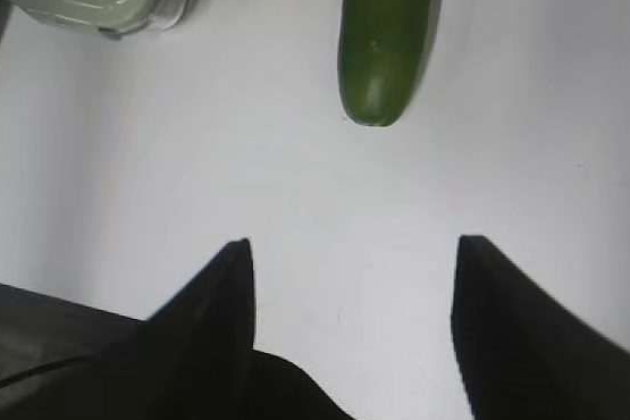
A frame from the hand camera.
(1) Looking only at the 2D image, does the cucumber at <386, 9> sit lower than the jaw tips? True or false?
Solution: False
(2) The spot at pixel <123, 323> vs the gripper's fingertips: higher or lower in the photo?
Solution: Lower
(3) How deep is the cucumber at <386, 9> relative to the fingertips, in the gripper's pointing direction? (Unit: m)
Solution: About 0.176 meters
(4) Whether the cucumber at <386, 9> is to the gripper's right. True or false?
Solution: True
